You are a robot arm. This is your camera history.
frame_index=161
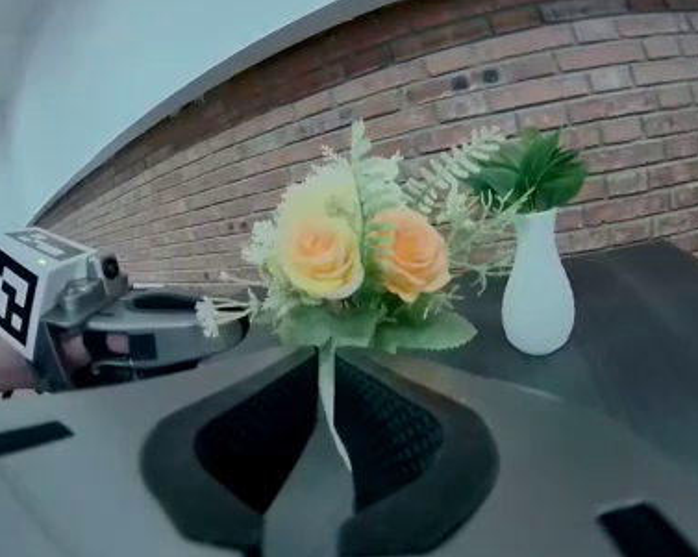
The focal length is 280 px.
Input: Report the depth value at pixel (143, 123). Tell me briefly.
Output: About 74.5 cm.
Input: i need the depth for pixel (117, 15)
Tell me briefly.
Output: Maybe 55.2 cm.
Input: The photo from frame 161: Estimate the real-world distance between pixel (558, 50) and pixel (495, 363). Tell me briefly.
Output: Close to 64.9 cm.
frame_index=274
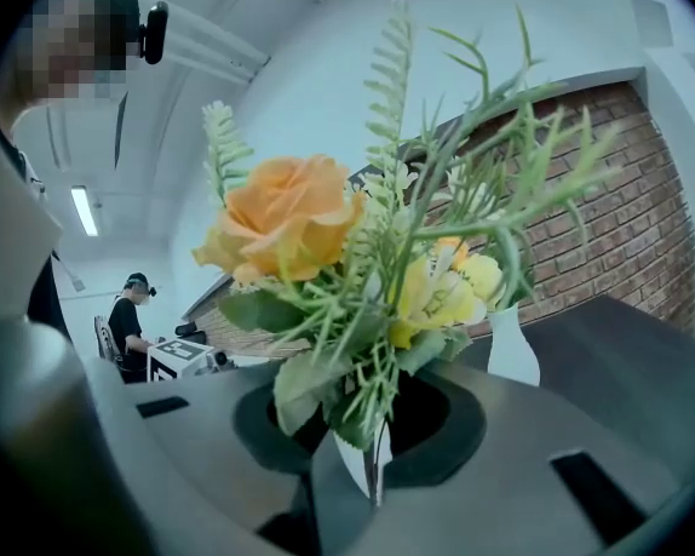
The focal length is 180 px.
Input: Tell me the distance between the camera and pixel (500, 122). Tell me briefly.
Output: 36.4 cm.
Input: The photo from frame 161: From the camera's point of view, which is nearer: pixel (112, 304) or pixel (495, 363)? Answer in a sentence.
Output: It's pixel (112, 304).
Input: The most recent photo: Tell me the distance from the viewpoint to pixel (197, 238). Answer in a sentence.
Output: It's roughly 148.3 cm from the lens.
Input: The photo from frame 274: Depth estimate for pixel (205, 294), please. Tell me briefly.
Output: About 164.9 cm.
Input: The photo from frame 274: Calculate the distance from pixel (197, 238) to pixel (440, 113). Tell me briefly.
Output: Around 204.3 cm.
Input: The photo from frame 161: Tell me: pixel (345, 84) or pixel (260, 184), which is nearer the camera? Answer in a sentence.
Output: Pixel (345, 84) is closer.
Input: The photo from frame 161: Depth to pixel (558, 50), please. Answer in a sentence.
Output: It's 40.9 cm away.
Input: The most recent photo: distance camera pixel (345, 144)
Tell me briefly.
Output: Close to 55.7 cm.
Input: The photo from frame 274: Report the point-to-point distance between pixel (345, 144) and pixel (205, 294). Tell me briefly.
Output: Roughly 193.5 cm.
